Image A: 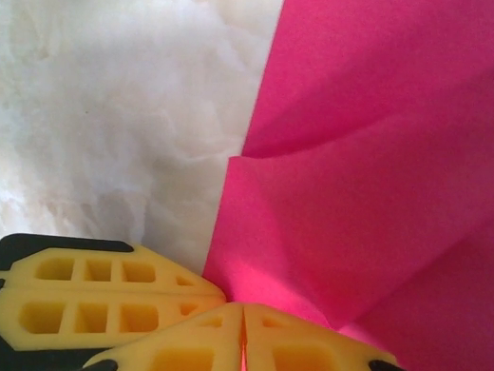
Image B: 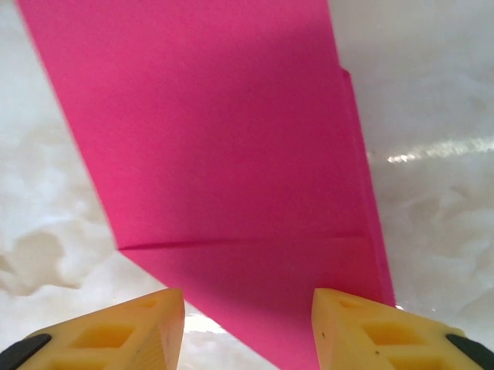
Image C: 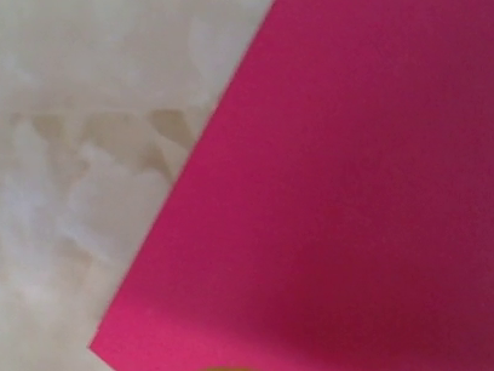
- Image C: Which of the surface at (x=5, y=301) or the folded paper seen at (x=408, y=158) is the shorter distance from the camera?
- the folded paper seen at (x=408, y=158)
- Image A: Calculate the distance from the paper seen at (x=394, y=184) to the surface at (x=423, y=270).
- around 1.8 cm
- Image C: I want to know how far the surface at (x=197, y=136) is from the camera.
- around 11.5 cm
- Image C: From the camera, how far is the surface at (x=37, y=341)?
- around 13.7 cm
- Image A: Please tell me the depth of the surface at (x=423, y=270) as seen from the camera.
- around 7.6 cm
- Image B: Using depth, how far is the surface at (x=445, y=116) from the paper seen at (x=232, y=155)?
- around 6.5 cm
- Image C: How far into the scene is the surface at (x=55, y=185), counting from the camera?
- around 12.8 cm
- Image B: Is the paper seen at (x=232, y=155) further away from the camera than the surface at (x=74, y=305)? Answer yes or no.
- no
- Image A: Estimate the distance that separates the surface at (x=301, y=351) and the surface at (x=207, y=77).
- around 7.2 cm
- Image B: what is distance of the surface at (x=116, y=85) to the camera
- around 10.6 cm
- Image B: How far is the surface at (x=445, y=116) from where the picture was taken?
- around 8.8 cm
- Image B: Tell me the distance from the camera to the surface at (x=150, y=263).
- around 11.4 cm
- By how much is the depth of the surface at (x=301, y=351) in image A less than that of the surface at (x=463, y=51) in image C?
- 2.6 cm
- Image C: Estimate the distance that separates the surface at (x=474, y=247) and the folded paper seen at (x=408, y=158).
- around 2.3 cm
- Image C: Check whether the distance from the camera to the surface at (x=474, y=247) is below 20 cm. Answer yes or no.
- yes
